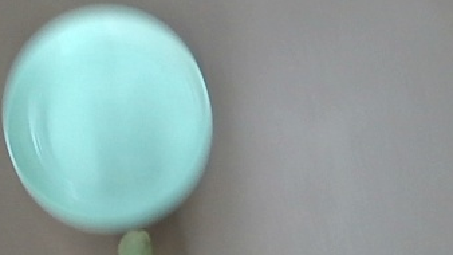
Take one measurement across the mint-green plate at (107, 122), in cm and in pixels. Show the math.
Physical size: about 19.7 cm
Edges: (6, 140), (207, 96)
Apparent size = sqrt((207 - 6)^2 + (140 - 96)^2) = 206 px
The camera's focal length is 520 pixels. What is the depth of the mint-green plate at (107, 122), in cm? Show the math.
Depth = focal length * physical size / apparent size = 520 * 19.7 / 206 = 49.7 cm
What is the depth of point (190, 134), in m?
0.483
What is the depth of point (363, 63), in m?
0.474
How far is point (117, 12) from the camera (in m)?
0.481
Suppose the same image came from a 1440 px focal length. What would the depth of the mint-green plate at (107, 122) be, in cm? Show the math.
Depth = focal length * physical size / apparent size = 1440 * 19.7 / 206 = 137.7 cm
